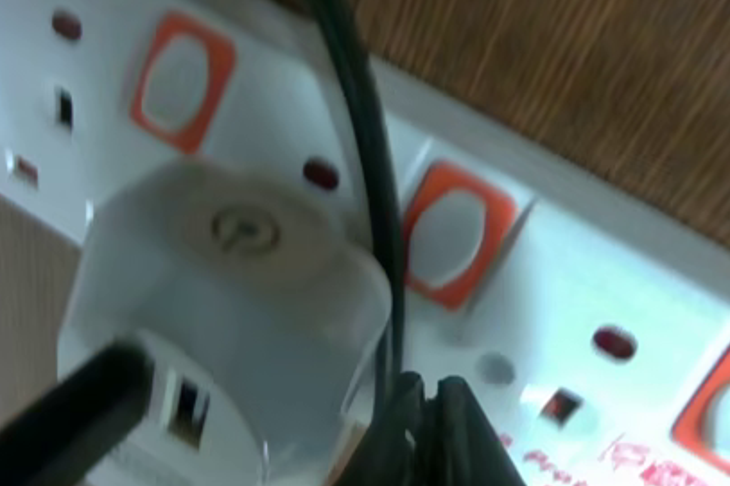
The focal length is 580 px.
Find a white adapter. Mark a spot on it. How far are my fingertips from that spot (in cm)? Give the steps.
Where the fingertips would meet: at (436, 402), depth ≈ 9.5 cm
White adapter: at (225, 278), depth ≈ 7.6 cm
Forward = object depth - fingertip depth = 7.6 - 9.5 = -1.9 cm
Right of the fingertips ≈ -2.7 cm
Down from the fingertips ≈ -2.3 cm
Distance = √(forward² + right² + down²) = √((-1.9)² + (-2.7)² + (-2.3)²) = 4.0 cm
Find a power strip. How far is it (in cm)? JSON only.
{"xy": [599, 318], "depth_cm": 9.1}
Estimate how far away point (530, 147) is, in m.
0.105
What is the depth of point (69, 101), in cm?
11.0
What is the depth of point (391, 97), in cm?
9.9
